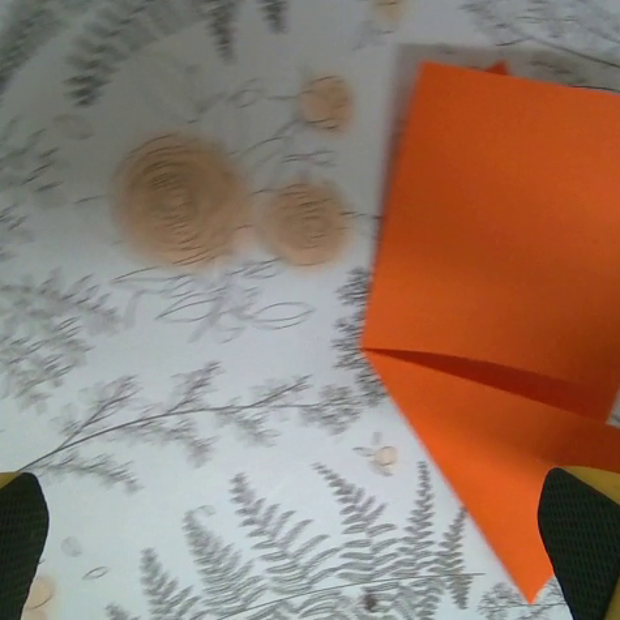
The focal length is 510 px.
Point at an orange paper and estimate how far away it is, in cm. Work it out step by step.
Position in the image: (539, 208)
Edges: (476, 521), (564, 87)
Apparent span = √((564 - 476)² + (521 - 87)²) = 443 px
Physical span ≈ 16.1 cm
Depth = focal length · physical span / apparent span = 510 · 16.1 / 443 = 18.5 cm
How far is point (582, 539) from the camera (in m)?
0.08
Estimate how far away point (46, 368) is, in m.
0.15
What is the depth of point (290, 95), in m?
0.16
